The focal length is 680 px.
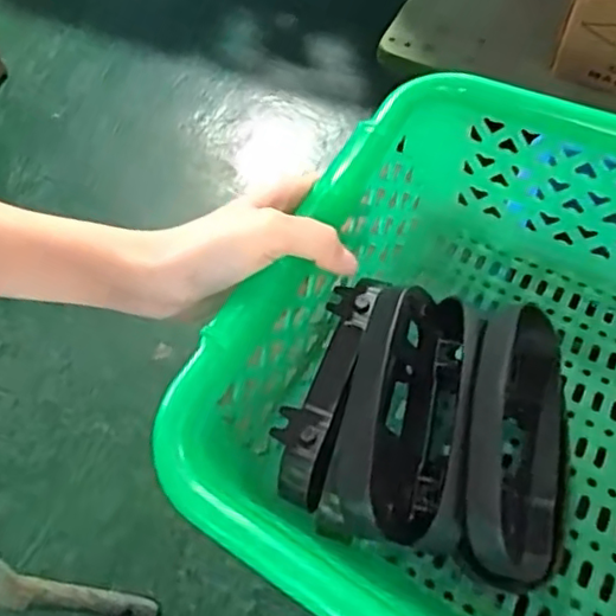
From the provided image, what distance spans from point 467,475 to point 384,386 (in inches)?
1.94

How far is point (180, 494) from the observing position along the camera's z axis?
0.900 ft

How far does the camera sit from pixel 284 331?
33.6cm

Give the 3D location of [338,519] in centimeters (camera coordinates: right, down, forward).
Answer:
(1.1, 8.5, 31.4)

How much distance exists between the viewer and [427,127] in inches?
15.14

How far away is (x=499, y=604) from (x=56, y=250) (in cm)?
25.2

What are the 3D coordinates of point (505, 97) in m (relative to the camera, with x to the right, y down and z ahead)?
(0.106, -0.115, 0.358)

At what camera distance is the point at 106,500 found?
3.114 feet

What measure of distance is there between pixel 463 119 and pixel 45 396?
823 mm

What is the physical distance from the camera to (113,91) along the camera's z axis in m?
1.313

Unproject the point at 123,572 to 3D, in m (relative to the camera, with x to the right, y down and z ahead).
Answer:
(-0.233, 0.316, 0.922)

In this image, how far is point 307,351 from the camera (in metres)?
0.360

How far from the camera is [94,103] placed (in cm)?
129.0

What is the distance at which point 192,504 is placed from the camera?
272 millimetres

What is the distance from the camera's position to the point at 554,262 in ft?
1.329
